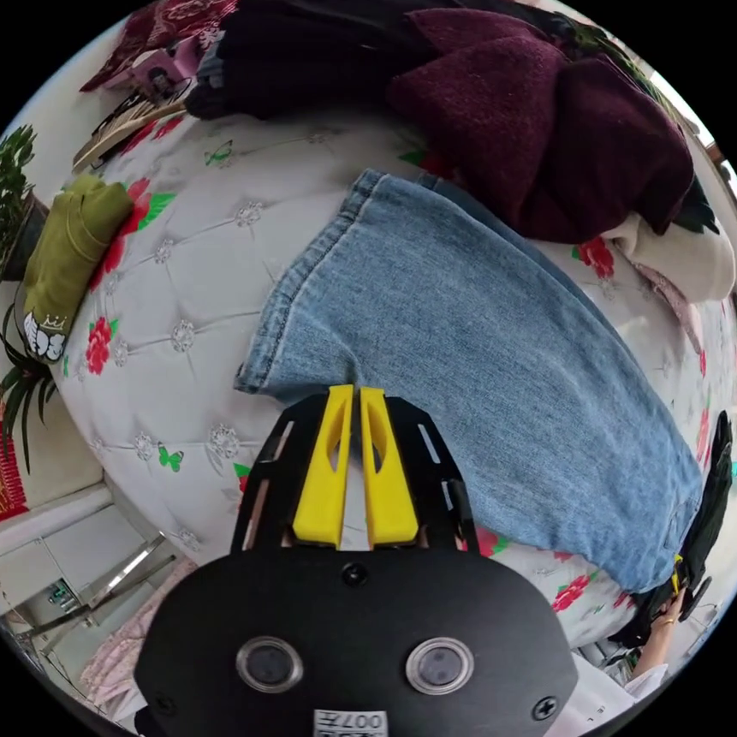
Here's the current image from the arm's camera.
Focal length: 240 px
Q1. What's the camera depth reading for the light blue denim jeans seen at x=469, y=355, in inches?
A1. ~7.3 inches.

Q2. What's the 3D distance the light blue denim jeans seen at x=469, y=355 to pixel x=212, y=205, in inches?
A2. ~12.0 inches.

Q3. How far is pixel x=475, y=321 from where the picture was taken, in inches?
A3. ~7.4 inches.

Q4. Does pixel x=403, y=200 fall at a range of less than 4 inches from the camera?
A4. No.

